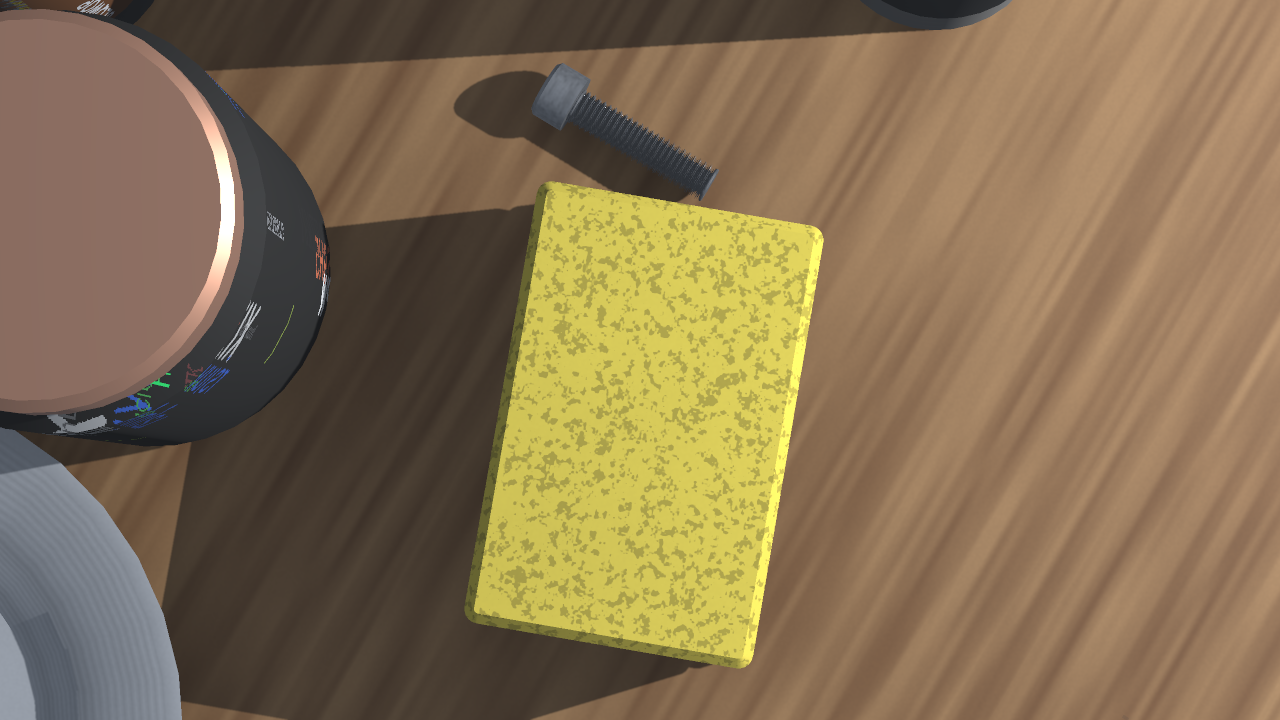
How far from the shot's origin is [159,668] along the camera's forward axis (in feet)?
1.929

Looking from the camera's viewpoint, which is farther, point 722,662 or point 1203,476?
point 1203,476

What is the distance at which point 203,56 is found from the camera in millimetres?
610

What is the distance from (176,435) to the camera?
0.566 m

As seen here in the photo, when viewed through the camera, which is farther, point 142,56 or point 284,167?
point 284,167

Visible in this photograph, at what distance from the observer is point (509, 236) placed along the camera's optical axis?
608mm

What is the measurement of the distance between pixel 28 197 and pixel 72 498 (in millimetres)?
125

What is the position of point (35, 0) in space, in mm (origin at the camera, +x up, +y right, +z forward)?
(69, -115, 553)

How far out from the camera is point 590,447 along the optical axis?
56.6 cm

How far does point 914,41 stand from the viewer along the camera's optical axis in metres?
0.610

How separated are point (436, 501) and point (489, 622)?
0.047 m

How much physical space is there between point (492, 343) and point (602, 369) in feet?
0.155

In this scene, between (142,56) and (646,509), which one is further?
(646,509)

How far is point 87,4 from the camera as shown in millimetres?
574

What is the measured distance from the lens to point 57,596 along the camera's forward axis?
23.37 inches

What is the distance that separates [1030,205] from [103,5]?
0.641 feet

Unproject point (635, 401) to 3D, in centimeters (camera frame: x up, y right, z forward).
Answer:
(-0.8, -0.1, 56.6)

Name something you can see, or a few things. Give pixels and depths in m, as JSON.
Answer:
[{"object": "sponge", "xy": [644, 425], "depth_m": 0.566}]
